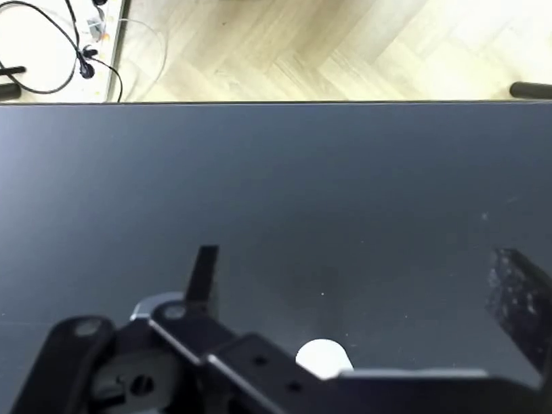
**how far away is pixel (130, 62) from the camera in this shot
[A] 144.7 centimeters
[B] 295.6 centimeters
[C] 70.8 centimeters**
[A] 144.7 centimeters

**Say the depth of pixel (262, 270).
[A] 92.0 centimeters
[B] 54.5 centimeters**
[B] 54.5 centimeters

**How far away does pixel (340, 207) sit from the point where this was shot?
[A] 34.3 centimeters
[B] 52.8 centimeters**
[B] 52.8 centimeters

